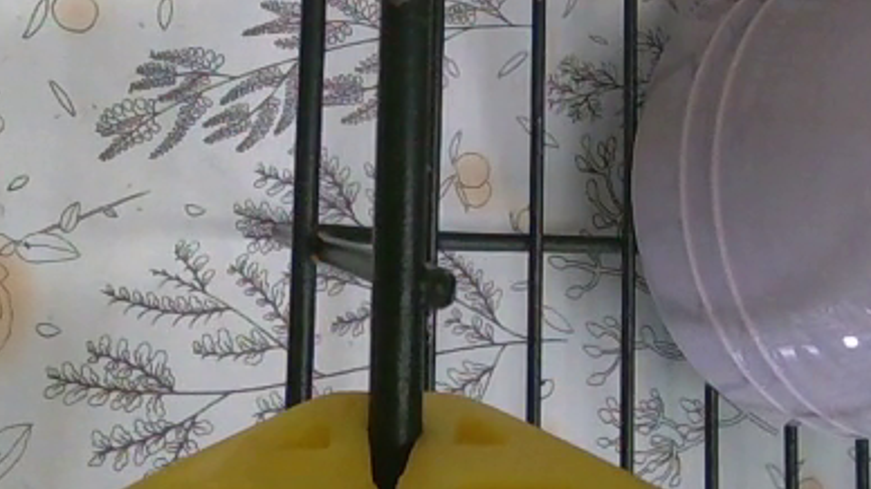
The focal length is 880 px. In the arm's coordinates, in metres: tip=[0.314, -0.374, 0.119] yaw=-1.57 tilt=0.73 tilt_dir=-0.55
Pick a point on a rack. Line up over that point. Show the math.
Rack: pixel (402, 25)
Going straight down, the gripper lands at: (186, 348)
Error right in the picture ≈ -0.006 m, ignoring height (the point only appears right of the landing spot because of the viewpoint)
Error up in the picture ≈ 0.040 m
Picture right, in the arm's axes = (cos(yaw), sin(yaw)) = (cos(-1.57), sin(-1.57)) = (0.001, -1.000)
Picture up, in the arm's axes = (-sin(yaw), cos(yaw)) = (1.000, 0.001)
Move = error right * picture right + error up * picture up = -0.006 * (0.001, -1.000) + 0.040 * (1.000, 0.001) = (0.040, 0.006) m
New position = tip + move = (0.314, -0.374) + (0.040, 0.006) = (0.354, -0.368) m
Distance to move = sqrt(0.040^2 + 0.006^2) = 0.040 m
Lined up to begin with (within 0.02 m)? 0.040 >= 0.02, so no
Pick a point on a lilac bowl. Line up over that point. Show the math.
Lilac bowl: pixel (858, 185)
Going straight down, the gripper lands at: (186, 348)
Error right in the picture ≈ 0.104 m
Error up in the picture ≈ 0.030 m
Picture right, in the arm's axes = (cos(yaw), sin(yaw)) = (cos(-1.57), sin(-1.57)) = (0.001, -1.000)
Picture up, in the arm's axes = (-sin(yaw), cos(yaw)) = (1.000, 0.001)
Move = error right * picture right + error up * picture up = 0.104 * (0.001, -1.000) + 0.030 * (1.000, 0.001) = (0.030, -0.104) m
New position = tip + move = (0.314, -0.374) + (0.030, -0.104) = (0.344, -0.478) m
Distance to move = sqrt(0.030^2 + (-0.104)^2) = 0.108 m
Lined up to begin with (within 0.02 m)? 0.108 >= 0.02, so no
